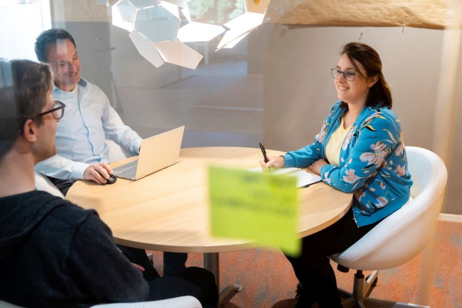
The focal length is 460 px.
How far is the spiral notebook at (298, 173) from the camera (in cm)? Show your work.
Endpoints: (248, 170), (321, 180)
Real span: about 27.9 cm
Apparent span = sqrt((321 - 248)^2 + (180 - 170)^2) = 74 px
Distance = focal length * real span / apparent span = 460 * 27.9 / 74 = 173.4 cm
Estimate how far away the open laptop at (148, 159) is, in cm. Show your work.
Endpoints: (113, 171), (182, 141)
Real span: about 28.8 cm
Apparent span = sqrt((182 - 113)^2 + (171 - 141)^2) = 75 px
Distance = focal length * real span / apparent span = 460 * 28.8 / 75 = 176.6 cm
